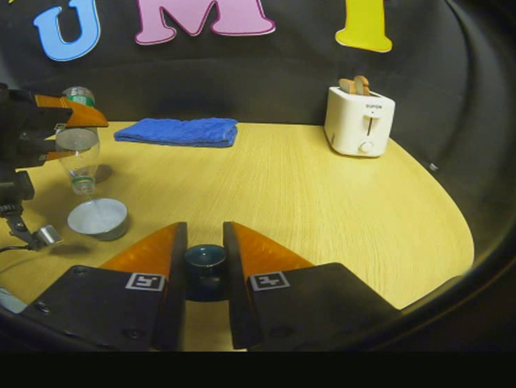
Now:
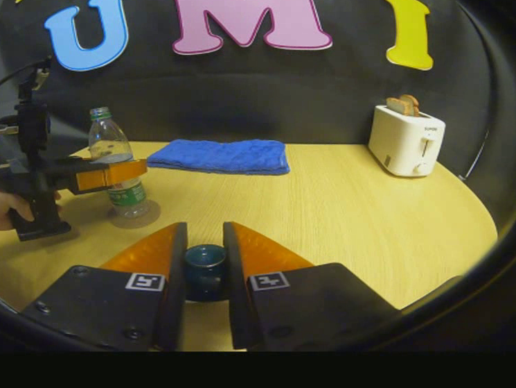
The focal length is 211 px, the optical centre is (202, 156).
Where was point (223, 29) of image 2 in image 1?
[175, 21]
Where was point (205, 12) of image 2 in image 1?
[160, 7]
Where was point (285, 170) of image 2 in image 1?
[228, 143]
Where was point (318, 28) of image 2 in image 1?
[262, 15]
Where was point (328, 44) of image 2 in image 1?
[271, 29]
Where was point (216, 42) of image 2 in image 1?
[170, 33]
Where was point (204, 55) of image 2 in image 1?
[161, 44]
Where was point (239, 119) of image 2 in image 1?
[194, 99]
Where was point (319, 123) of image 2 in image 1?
[271, 102]
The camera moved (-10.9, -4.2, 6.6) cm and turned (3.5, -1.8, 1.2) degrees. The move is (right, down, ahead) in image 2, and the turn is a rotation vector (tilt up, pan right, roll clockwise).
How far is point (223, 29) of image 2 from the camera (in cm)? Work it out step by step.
In image 1: (175, 21)
Lens distortion: too large to triangulate
Depth ≈ 37.8 cm
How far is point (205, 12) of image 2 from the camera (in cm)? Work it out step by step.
In image 1: (160, 7)
Lens distortion: too large to triangulate
Depth ≈ 35.0 cm
